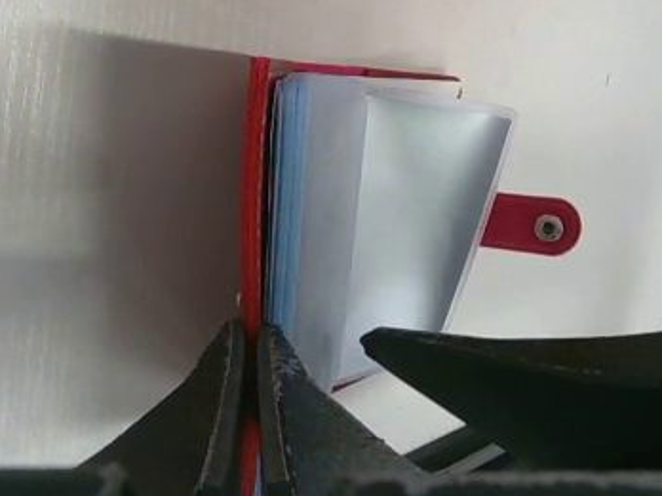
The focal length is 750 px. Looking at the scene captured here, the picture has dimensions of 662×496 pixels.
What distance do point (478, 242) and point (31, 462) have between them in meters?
0.152

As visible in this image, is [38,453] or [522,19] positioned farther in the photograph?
[522,19]

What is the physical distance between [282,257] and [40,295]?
0.170ft

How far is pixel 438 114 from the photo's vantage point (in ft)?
0.728

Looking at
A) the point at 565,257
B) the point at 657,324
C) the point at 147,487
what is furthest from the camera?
the point at 657,324

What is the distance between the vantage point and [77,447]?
170 millimetres

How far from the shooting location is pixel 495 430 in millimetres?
224

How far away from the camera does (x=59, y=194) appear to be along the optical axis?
14.9 cm

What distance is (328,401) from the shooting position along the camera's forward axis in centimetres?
10.1

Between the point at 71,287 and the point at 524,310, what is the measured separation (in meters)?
0.261

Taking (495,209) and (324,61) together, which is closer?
(324,61)

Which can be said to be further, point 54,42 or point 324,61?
point 324,61

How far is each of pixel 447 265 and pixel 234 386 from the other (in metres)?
0.151

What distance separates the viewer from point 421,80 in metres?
0.243

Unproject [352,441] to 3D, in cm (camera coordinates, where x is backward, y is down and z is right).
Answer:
(-8.6, 2.2, 0.2)

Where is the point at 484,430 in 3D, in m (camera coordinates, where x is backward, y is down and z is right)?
(-0.227, 0.054, 0.045)

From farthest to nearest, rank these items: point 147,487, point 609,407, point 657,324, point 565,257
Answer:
1. point 657,324
2. point 565,257
3. point 609,407
4. point 147,487

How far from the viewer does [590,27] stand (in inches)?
13.78

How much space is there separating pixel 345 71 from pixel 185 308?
0.264 ft

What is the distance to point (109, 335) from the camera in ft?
0.554

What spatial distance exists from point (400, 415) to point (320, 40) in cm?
15.3

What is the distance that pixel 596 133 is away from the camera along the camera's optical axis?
388mm

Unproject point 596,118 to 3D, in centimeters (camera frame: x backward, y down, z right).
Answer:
(-38.3, -6.4, 13.0)
